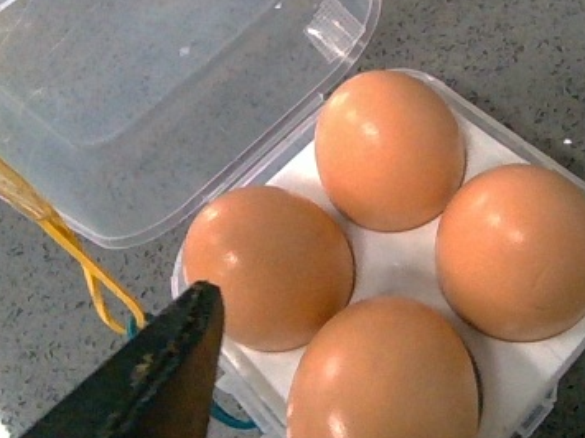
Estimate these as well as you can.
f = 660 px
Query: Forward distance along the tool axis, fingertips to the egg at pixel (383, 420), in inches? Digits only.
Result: 0.3
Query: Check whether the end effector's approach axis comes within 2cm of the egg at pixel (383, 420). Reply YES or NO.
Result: NO
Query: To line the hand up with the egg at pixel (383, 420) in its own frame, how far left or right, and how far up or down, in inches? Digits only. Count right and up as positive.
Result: -0.2, -1.5
